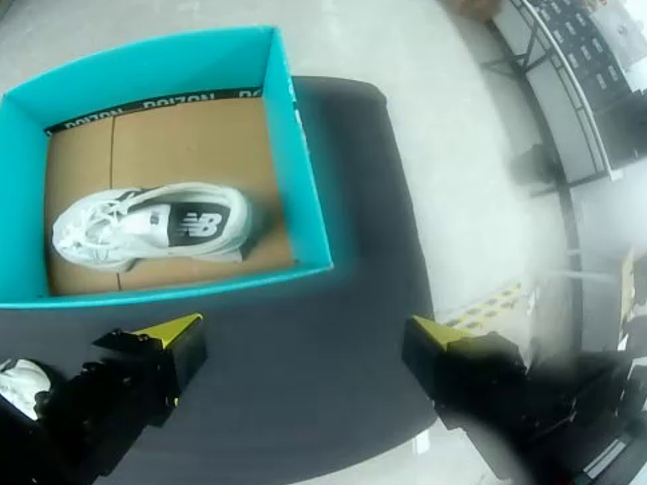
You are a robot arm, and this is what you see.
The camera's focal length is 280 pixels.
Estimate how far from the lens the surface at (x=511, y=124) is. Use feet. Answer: 5.6 feet
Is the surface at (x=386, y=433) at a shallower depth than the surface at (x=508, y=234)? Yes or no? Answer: Yes
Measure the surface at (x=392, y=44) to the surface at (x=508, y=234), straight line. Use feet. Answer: 4.8 feet
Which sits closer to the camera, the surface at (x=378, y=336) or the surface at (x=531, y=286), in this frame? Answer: The surface at (x=378, y=336)
